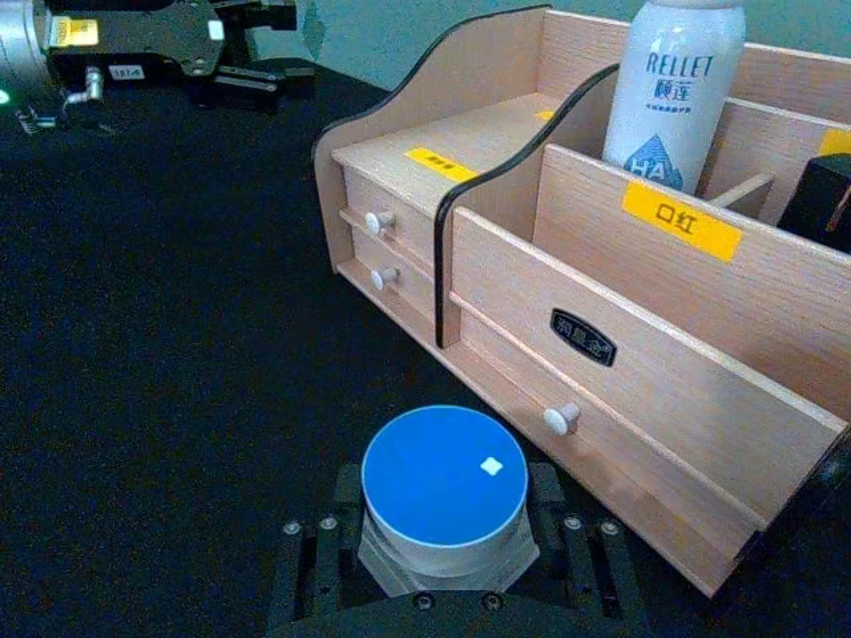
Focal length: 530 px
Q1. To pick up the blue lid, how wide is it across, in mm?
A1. about 47 mm

